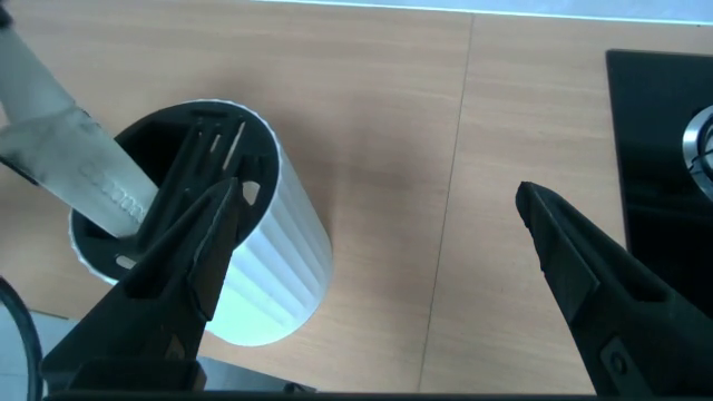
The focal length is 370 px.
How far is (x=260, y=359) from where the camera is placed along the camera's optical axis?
391mm

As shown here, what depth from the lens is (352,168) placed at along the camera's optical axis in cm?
50.6

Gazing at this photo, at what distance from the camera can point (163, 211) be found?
25.6cm

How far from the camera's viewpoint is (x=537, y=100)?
0.542 m

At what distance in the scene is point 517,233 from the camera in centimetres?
44.0

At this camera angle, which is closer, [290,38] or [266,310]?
[266,310]

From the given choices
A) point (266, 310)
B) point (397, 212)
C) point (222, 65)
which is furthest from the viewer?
point (222, 65)

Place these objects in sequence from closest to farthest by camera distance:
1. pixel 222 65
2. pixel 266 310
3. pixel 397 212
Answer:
pixel 266 310, pixel 397 212, pixel 222 65

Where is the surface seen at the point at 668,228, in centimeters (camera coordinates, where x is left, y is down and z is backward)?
(-37.0, 3.4, -42.8)

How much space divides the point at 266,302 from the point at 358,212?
190mm

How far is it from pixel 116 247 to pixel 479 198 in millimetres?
392

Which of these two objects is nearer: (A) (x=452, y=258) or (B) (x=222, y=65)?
(A) (x=452, y=258)

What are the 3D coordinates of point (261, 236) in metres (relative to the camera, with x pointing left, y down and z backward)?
(0.067, 0.026, -0.257)

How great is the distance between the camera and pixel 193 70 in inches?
25.49

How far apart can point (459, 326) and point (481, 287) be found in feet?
0.170

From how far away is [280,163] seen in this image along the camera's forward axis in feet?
0.882

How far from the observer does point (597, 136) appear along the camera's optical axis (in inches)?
19.59

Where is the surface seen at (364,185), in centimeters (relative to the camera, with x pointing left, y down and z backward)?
(-1.2, -1.9, -49.2)

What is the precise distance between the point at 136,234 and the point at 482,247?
35.5cm

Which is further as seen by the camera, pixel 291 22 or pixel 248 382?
pixel 291 22

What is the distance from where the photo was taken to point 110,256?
0.799ft

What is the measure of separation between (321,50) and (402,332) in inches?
19.35

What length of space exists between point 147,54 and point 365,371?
0.684 m
